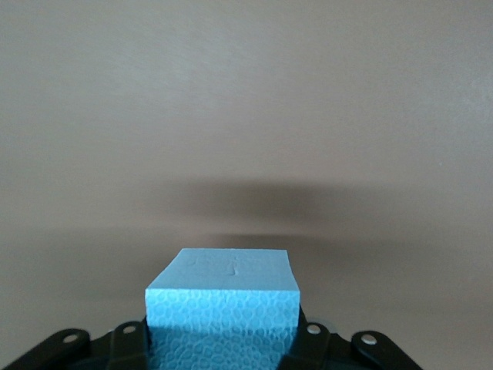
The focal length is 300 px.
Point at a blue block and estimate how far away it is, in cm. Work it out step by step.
Location: (223, 306)
Edges: (146, 309), (298, 309)
Size in the image = 298 - 146 = 152 px
Real size ≈ 5.8 cm
Depth = focal length × real size / size in the image = 300 × 5.8 / 152 = 11.4 cm
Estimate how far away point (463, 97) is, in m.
0.244
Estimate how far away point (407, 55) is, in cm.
23.5
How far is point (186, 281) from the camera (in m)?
0.120
